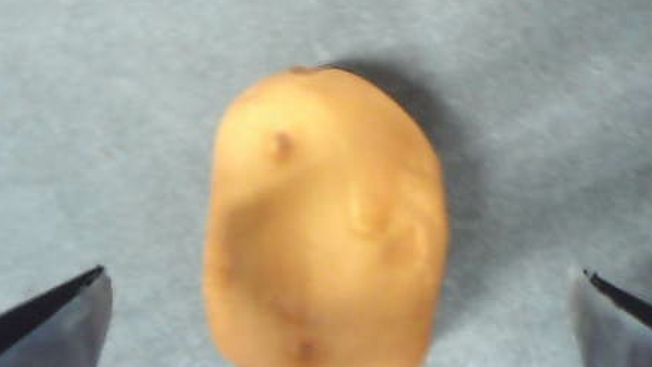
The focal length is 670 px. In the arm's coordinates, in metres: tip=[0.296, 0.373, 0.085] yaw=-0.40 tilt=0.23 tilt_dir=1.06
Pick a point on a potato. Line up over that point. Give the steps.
Potato: pixel (327, 225)
Spot straight below the gripper: (350, 259)
Gap right in the image ≈ -0.005 m
Gap up in the image ≈ 0.008 m
Image right, in the arm's axes = (cos(yaw), sin(yaw)) = (cos(-0.40), sin(-0.40)) = (0.921, -0.389)
Image up, in the arm's axes = (-sin(yaw), cos(yaw)) = (0.389, 0.921)
Move = gap right · image right + gap up · image up = -0.005 · (0.921, -0.389) + 0.008 · (0.389, 0.921) = (-0.001, 0.009) m
Goal = tip + move = (0.296, 0.373) + (-0.001, 0.009) = (0.295, 0.382) m
Distance to move = √((-0.001)² + 0.009²) = 0.009 m
Lined up to begin with (within 0.02 m)? 0.009 < 0.02, so yes
